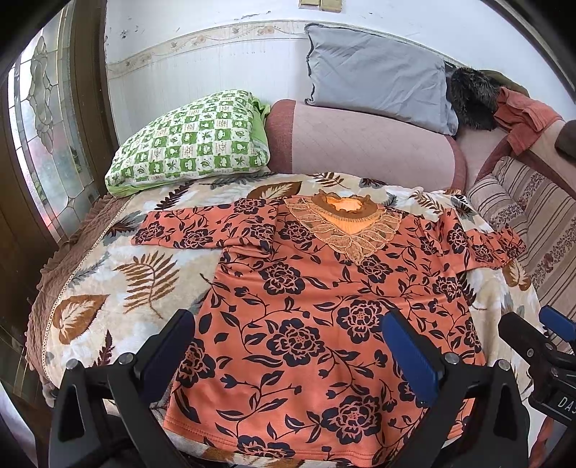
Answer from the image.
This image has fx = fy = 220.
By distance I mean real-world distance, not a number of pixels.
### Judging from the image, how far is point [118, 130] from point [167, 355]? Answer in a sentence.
As the crow flies, point [118, 130] to point [167, 355] is 127 centimetres.

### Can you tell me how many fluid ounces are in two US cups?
Two US cups are 16 US fluid ounces.

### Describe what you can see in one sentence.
An orange garment with a dark floral print is spread out on a leaf-patterned cover, with pillows and cushions behind it and black gripper fingers in the foreground.

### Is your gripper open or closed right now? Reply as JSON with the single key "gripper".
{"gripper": "open"}

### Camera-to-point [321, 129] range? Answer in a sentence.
The camera is separated from point [321, 129] by 63 centimetres.

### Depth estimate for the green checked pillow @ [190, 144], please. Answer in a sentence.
The green checked pillow @ [190, 144] sits 51 centimetres from the camera.

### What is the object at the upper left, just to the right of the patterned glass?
A green and white pillow

